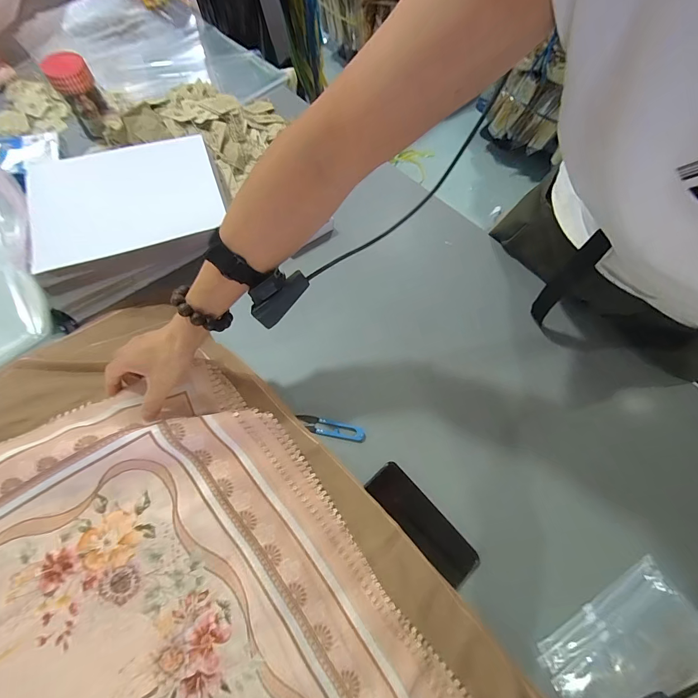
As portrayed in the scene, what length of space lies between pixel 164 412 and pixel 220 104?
24.02 inches

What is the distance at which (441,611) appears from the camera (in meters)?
0.410

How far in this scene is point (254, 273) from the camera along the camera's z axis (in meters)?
0.358

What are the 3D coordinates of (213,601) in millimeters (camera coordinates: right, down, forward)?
(-145, 269, 371)

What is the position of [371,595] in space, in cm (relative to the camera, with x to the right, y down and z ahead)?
(2.5, 27.4, 38.7)

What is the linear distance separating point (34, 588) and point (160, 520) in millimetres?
132

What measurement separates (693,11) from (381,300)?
56.9cm

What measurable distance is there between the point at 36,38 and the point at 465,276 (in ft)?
3.748

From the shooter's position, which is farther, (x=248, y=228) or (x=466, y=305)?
(x=466, y=305)

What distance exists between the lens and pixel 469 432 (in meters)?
0.536

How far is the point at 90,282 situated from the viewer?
560 mm

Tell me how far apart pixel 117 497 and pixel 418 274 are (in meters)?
0.611

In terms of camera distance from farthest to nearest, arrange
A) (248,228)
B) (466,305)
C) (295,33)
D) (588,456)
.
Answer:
(295,33), (466,305), (588,456), (248,228)

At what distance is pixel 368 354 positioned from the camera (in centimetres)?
72.2

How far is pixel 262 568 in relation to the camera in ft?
1.277

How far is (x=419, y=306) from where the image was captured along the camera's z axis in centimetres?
72.4

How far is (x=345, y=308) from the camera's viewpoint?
2.339 ft

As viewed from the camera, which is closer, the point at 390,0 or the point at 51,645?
the point at 51,645

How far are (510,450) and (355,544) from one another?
0.272m

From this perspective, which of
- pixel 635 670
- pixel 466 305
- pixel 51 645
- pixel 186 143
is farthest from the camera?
pixel 466 305

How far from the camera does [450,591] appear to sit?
0.429 meters

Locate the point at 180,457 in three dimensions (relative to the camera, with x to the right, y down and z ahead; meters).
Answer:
(-0.204, 0.132, 0.423)
